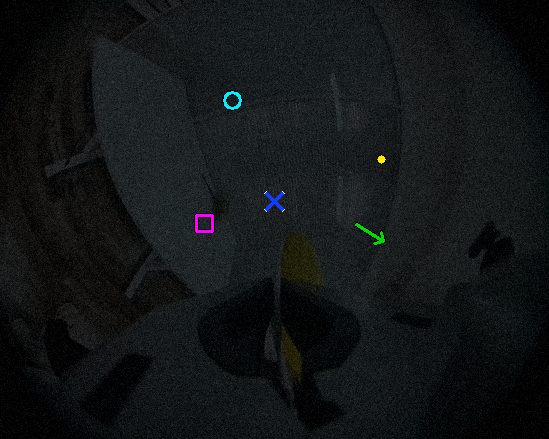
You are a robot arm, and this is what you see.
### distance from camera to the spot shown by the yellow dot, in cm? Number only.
84.2

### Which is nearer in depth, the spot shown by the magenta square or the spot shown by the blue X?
spot shown by the magenta square

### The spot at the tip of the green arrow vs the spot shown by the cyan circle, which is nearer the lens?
spot shown by the cyan circle

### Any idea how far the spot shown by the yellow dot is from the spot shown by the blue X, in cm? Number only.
95.9

